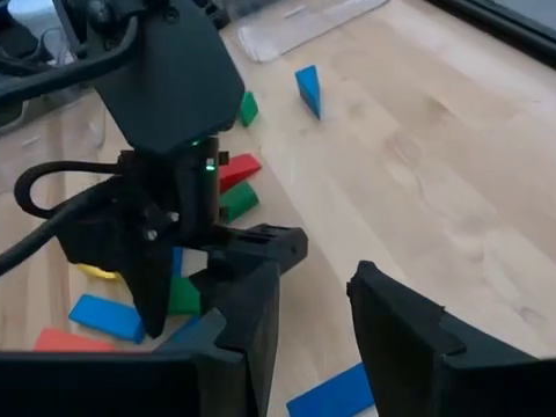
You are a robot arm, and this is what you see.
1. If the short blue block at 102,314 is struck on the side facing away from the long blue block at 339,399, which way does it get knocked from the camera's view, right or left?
right
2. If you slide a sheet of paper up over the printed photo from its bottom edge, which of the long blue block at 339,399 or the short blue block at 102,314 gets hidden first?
the long blue block
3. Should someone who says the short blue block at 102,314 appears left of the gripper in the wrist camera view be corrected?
no
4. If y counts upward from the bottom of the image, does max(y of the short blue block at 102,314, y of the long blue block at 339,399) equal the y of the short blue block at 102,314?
yes
